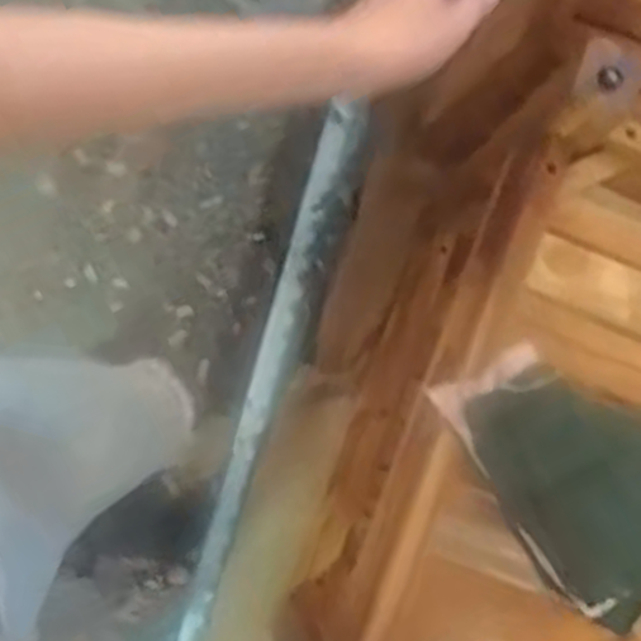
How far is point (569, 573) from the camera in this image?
71.0 centimetres

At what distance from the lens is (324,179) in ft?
3.64

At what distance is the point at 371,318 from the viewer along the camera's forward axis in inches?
42.34

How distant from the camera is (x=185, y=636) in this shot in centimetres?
103.2

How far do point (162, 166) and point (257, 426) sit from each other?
53.5 cm

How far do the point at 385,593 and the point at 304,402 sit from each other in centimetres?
36.9

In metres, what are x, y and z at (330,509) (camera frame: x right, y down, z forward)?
(0.010, 0.198, 1.028)

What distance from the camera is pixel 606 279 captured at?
75.4 cm

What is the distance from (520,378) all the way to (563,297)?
0.10 metres

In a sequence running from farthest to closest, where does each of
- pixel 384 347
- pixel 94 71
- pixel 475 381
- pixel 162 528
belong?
pixel 162 528
pixel 384 347
pixel 475 381
pixel 94 71

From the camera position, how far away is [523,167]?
0.72m

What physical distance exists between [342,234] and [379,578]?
512mm

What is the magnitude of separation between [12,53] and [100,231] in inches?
41.24

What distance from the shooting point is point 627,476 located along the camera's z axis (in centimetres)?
68.9

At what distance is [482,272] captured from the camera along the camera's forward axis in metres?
0.73

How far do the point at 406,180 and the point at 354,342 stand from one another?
0.19m

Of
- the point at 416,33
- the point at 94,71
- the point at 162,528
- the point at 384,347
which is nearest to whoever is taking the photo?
the point at 94,71

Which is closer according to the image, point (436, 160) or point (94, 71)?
point (94, 71)

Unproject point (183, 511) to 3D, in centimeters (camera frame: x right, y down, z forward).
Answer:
(-19.2, 26.7, 138.7)

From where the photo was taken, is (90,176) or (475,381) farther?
(90,176)

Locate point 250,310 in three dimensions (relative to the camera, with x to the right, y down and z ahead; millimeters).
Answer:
(-103, -14, 1446)

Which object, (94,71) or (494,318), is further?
(494,318)

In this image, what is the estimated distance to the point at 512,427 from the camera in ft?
2.25
